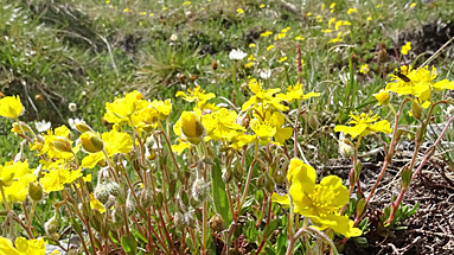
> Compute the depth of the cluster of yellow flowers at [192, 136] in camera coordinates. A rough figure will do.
170 millimeters
